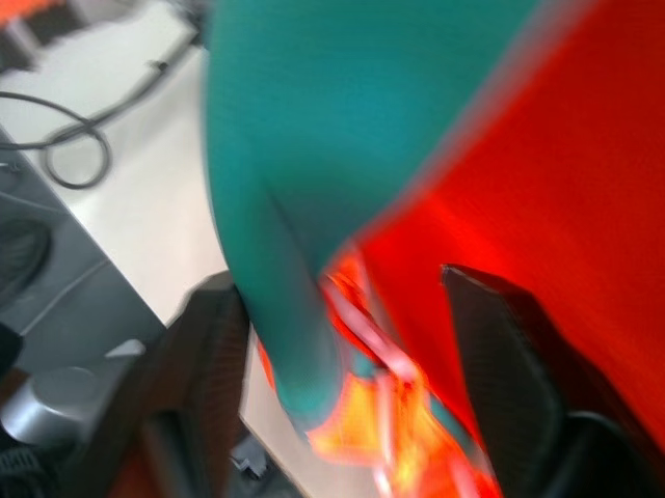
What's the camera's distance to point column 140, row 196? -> The camera is 33.3 cm from point column 140, row 196.
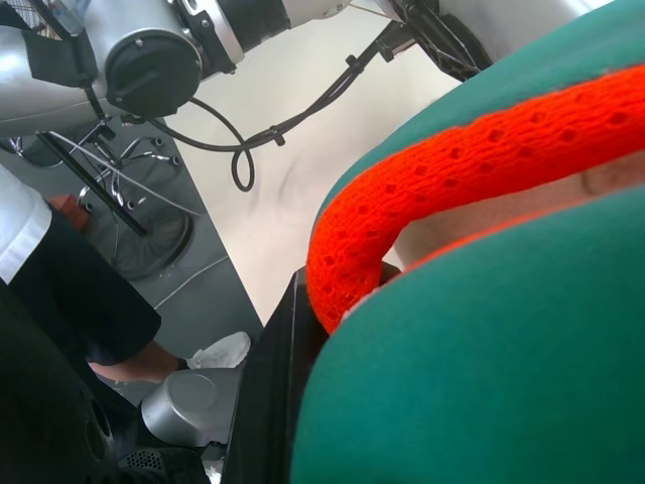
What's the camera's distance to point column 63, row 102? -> The camera is 25.3 cm from point column 63, row 102.
